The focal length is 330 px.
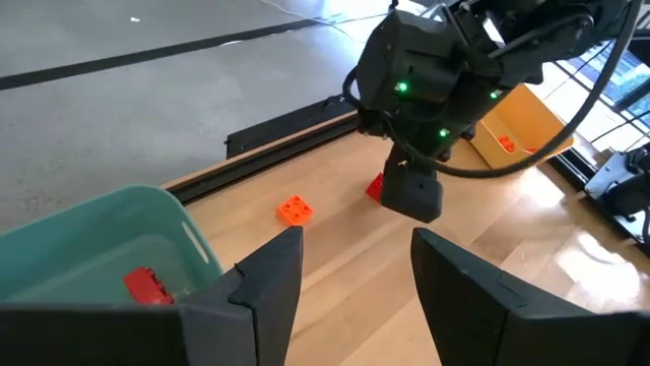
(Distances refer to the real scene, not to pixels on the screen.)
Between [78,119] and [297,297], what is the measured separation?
1.67 meters

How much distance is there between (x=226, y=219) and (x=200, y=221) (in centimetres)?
3.0

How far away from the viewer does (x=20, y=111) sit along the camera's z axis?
1.32 metres

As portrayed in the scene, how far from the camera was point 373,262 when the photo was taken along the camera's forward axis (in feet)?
1.39

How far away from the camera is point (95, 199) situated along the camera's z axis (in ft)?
0.94

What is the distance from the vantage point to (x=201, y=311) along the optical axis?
41mm

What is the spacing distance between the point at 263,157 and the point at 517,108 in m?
0.49

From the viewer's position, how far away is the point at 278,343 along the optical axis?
78 mm

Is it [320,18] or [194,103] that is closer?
[194,103]

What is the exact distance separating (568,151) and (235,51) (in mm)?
1759

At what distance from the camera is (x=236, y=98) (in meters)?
1.68

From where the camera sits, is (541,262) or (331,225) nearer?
(331,225)

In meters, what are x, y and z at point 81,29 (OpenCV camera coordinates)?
(-1.254, -0.796, 1.658)

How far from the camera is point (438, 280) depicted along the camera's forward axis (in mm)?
85

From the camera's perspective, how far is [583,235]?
56.3 cm

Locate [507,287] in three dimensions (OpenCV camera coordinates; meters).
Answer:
(0.037, 0.021, 0.067)

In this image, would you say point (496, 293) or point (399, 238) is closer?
point (496, 293)
